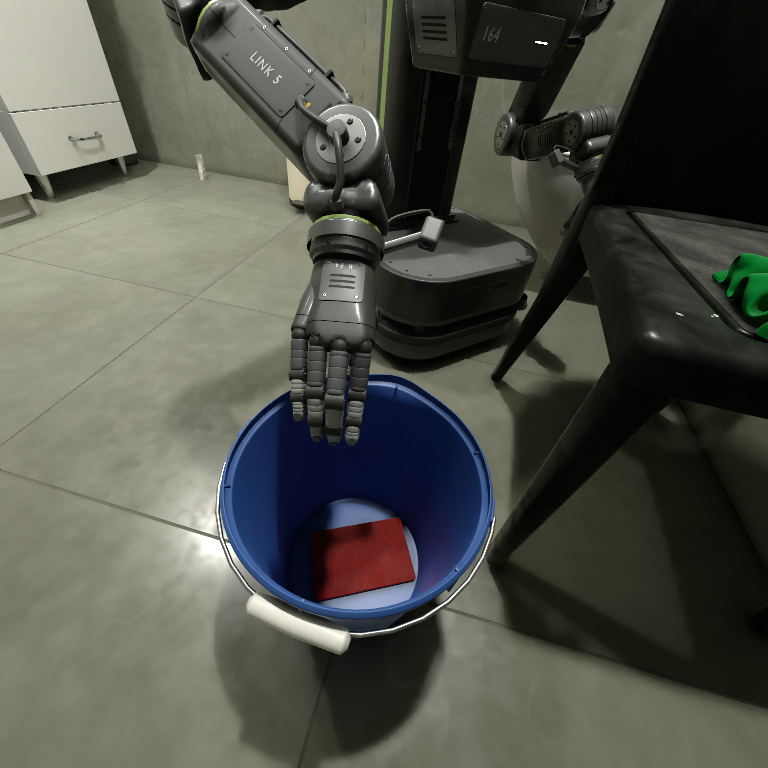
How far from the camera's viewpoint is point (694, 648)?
0.509 m

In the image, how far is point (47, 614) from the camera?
46.9 centimetres

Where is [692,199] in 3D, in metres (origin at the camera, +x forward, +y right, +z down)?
(0.547, 0.476, -0.285)

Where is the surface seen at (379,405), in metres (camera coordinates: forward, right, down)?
(0.496, -0.006, 0.030)

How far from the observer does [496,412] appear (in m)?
0.815

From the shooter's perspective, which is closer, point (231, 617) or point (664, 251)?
point (664, 251)

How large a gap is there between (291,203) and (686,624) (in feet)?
5.930

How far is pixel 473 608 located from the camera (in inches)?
20.48

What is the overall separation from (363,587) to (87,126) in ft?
6.832

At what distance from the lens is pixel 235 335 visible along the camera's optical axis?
36.73 inches

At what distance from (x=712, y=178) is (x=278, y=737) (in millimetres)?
939

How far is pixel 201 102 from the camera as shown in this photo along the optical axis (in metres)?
1.746

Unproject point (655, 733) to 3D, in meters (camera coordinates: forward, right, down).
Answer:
(0.439, 0.336, 0.433)

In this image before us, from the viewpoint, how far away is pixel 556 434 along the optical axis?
0.783 metres

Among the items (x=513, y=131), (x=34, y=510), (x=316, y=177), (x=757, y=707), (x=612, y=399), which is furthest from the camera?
(x=513, y=131)

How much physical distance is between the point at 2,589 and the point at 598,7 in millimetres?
1345

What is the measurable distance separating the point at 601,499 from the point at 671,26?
2.258ft

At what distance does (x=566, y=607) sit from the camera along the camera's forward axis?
0.532 meters

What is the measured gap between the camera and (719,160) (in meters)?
0.506

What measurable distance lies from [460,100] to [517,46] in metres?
0.207

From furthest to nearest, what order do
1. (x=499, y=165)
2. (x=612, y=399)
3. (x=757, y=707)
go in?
(x=499, y=165)
(x=757, y=707)
(x=612, y=399)

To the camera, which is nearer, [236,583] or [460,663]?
[460,663]

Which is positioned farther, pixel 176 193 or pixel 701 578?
pixel 176 193
